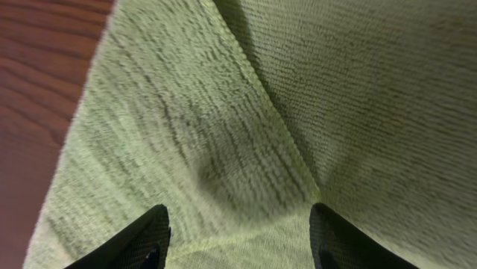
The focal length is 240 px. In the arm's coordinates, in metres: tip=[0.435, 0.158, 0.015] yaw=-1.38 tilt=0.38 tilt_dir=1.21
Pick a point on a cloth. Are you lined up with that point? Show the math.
Cloth: at (269, 107)
Spot straight below the gripper: (252, 194)
Error right in the picture ≈ 0.007 m
Error up in the picture ≈ 0.043 m
Picture right, in the arm's axes = (cos(yaw), sin(yaw)) = (cos(-1.38), sin(-1.38)) = (0.190, -0.982)
Picture up, in the arm's axes = (-sin(yaw), cos(yaw)) = (0.982, 0.190)
Move = error right × picture right + error up × picture up = 0.007 × (0.190, -0.982) + 0.043 × (0.982, 0.190) = (0.044, 0.001) m
Target = tip + move = (0.435, 0.158) + (0.044, 0.001) = (0.479, 0.159) m
Length of the move = √(0.044² + 0.001²) = 0.044 m
Lined up (within 0.02 m)? 0.044 ≥ 0.02, so no
